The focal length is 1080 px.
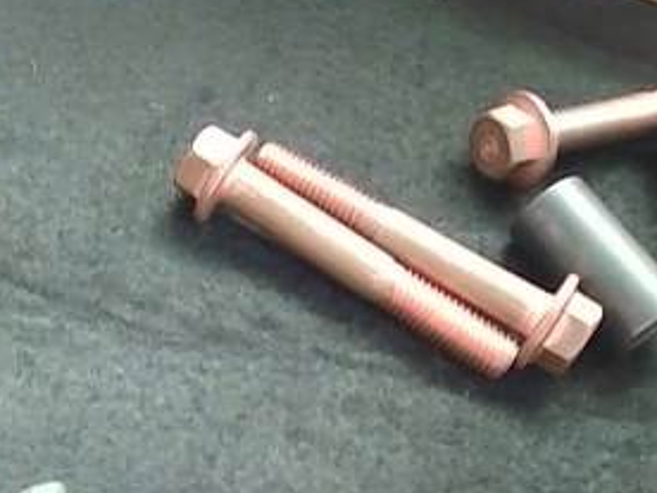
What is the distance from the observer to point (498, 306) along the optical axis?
0.218 meters

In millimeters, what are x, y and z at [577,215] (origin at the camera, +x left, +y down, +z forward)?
(-49, -6, 232)

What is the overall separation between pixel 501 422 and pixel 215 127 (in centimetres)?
8.0

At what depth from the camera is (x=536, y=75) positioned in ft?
0.893

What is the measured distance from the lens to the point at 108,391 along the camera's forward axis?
19.5 centimetres

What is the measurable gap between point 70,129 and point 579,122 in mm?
110

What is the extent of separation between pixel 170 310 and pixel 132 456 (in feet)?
0.104

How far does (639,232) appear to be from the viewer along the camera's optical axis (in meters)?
0.255

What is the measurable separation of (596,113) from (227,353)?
101 millimetres

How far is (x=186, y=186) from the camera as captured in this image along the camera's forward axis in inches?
8.49

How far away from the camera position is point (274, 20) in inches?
10.16

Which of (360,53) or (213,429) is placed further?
(360,53)

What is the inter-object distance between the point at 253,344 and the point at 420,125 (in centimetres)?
7.2

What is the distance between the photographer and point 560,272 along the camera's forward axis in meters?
0.232

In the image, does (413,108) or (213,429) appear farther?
(413,108)

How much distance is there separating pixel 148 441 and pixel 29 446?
0.85 inches

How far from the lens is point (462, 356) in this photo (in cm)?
21.8

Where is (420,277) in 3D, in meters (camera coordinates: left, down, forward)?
(-0.018, 0.006, 0.221)

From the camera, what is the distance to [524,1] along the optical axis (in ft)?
0.935

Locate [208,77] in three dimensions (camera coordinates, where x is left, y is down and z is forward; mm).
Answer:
(27, -38, 243)
